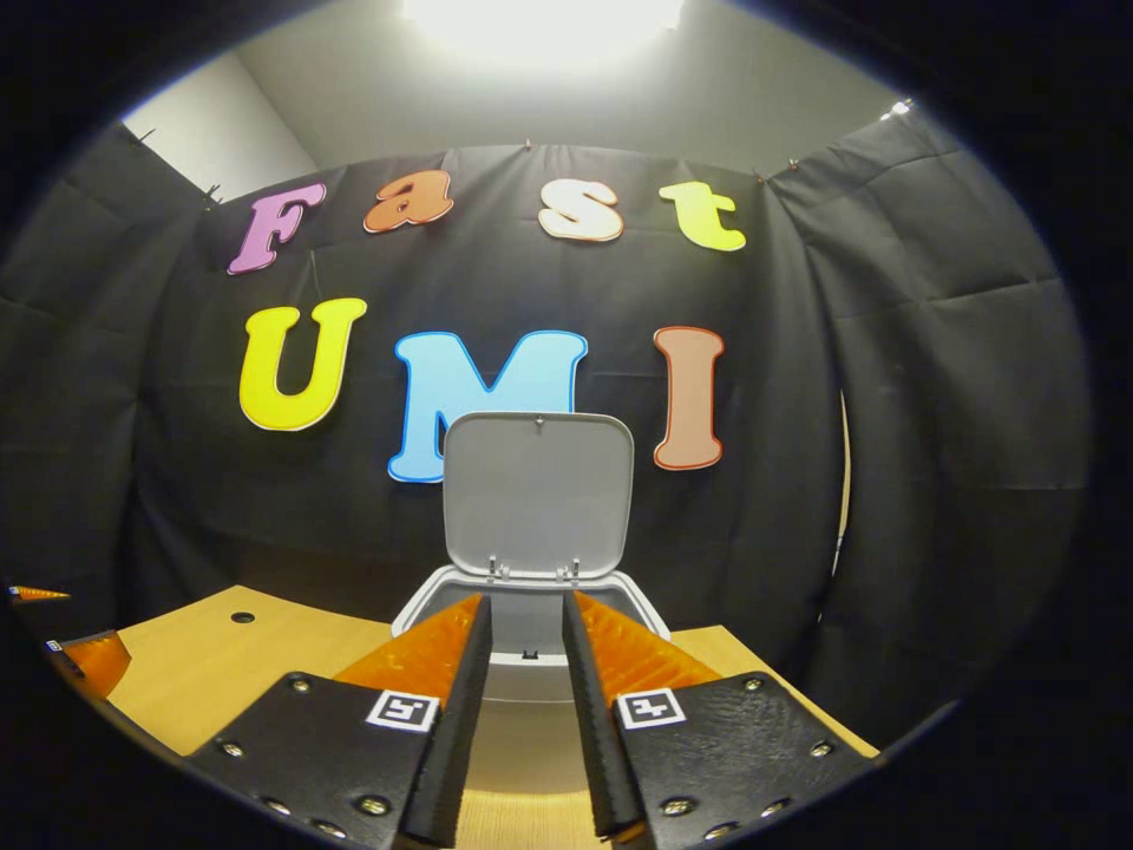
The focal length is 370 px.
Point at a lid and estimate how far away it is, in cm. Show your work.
Position in the image: (536, 464)
Edges: (442, 493), (630, 497)
Size in the image = √((630 - 442)² + (497 - 493)²) = 188 px
Physical size ≈ 19.4 cm
Depth = focal length × physical size / size in the image = 370 × 19.4 / 188 = 38.2 cm
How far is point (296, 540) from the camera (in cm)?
64.5
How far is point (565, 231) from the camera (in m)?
0.67
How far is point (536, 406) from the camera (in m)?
0.63
